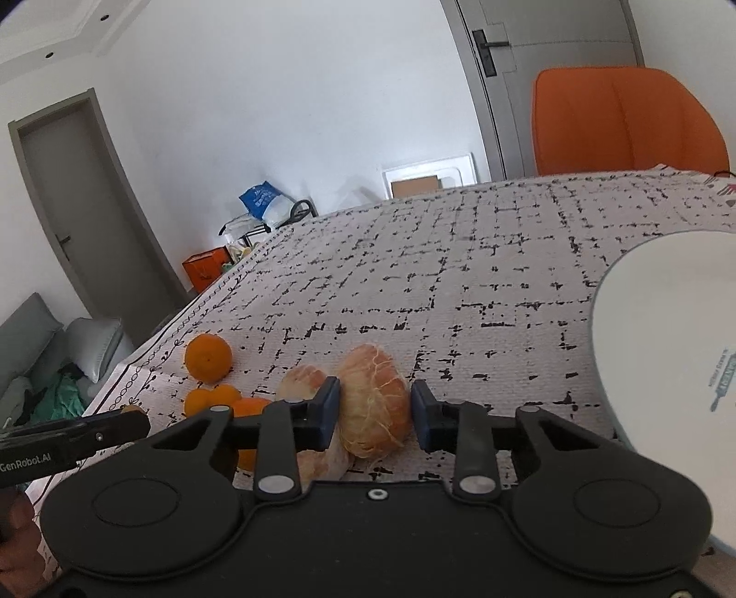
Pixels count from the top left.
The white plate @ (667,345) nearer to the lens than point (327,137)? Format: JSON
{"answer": true}
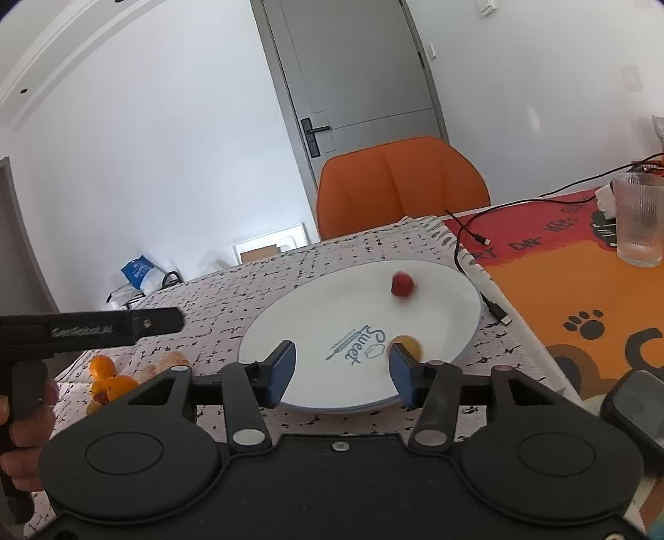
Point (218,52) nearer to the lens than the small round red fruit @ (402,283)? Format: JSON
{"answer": false}
